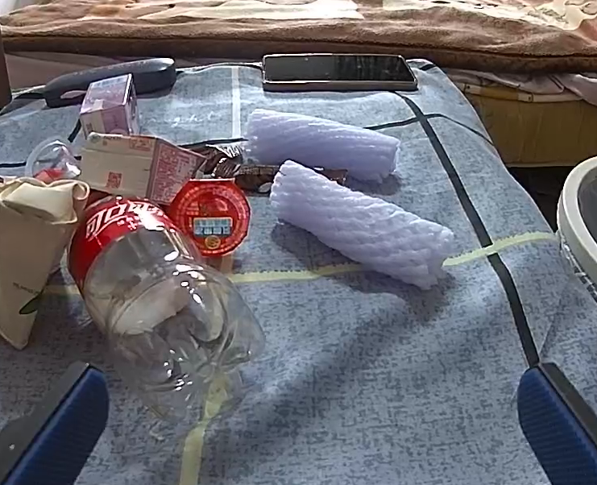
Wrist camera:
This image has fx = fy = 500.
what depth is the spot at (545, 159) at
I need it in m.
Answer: Estimated at 0.890 m.
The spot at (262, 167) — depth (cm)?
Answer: Estimated at 33.9 cm.
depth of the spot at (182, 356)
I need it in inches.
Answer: Maybe 7.3 in.
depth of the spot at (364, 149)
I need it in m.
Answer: Estimated at 0.334 m.
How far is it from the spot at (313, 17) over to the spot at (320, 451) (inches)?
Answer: About 37.6 in apart.
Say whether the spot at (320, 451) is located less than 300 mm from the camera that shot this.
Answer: Yes
